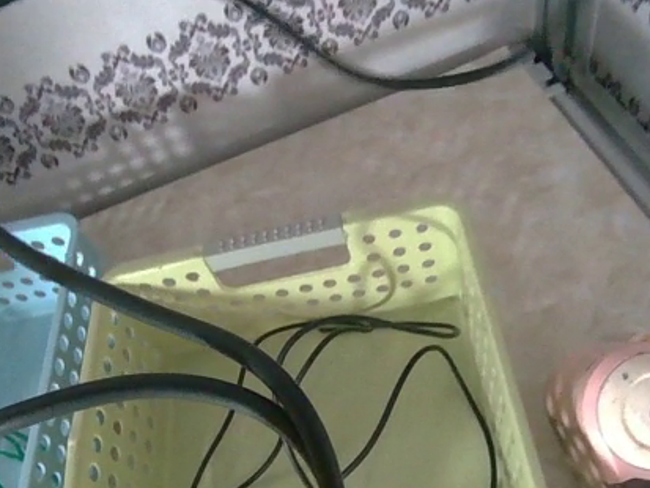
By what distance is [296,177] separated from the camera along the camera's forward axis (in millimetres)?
483

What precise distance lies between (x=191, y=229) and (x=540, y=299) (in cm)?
25.9

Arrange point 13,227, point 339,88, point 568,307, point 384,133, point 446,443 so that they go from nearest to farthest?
point 446,443
point 568,307
point 13,227
point 384,133
point 339,88

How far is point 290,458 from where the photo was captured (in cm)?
34.4

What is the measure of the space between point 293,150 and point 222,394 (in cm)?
42.1

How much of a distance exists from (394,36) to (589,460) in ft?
1.199

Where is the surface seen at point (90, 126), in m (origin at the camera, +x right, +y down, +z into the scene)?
(-0.181, -0.090, 0.488)

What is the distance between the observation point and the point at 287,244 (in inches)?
13.37

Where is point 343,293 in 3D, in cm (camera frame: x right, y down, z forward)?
(1.1, 3.0, 37.6)

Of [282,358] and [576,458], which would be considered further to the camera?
[282,358]

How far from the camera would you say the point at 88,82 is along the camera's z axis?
1.522 ft

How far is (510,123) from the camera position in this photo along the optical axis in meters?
0.465

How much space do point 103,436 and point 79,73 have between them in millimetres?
272

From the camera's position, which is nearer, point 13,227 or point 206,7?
point 13,227

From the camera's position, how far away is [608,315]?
356mm

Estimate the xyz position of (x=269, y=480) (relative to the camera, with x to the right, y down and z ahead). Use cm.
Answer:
(-3.1, 13.4, 34.0)

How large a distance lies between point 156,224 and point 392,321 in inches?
8.44

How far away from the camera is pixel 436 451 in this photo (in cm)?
32.9

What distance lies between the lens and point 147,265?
0.350 metres

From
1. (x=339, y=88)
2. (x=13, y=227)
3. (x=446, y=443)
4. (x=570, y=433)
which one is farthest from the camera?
(x=339, y=88)

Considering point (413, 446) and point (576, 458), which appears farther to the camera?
point (413, 446)

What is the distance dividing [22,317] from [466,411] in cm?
32.1

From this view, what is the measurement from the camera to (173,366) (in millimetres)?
396
